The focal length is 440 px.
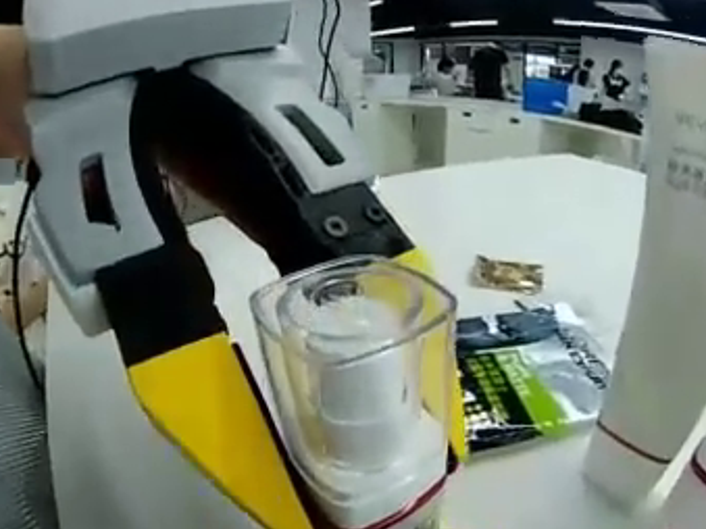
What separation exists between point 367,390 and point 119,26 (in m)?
0.105

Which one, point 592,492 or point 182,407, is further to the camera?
point 592,492

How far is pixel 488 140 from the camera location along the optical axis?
277.0 centimetres

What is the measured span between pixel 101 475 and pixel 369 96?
388.0 centimetres

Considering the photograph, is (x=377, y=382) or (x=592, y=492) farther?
(x=592, y=492)

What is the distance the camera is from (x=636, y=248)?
437mm

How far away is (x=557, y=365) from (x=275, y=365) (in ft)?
0.747

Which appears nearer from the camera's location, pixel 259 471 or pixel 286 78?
pixel 259 471

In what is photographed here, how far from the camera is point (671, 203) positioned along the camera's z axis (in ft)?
0.391

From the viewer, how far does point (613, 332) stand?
0.921ft

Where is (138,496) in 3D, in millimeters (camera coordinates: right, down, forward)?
(-108, 108, 176)

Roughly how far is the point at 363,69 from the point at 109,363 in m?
4.128

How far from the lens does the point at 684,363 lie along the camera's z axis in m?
0.123

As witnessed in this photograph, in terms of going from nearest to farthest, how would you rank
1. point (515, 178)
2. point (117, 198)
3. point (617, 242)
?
1. point (117, 198)
2. point (617, 242)
3. point (515, 178)

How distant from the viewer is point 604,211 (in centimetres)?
57.3

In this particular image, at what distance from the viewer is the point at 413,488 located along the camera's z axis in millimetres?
73

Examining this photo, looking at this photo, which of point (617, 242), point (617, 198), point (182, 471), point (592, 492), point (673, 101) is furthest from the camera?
point (617, 198)

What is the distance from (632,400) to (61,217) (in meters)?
0.196

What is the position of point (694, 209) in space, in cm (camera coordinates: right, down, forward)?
(11.0, -2.4, 11.2)

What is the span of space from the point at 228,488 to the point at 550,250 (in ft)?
1.408

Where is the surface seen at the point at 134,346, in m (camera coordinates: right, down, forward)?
(-0.041, 0.014, 0.074)

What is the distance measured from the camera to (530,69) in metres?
5.191

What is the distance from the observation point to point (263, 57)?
12.8 cm
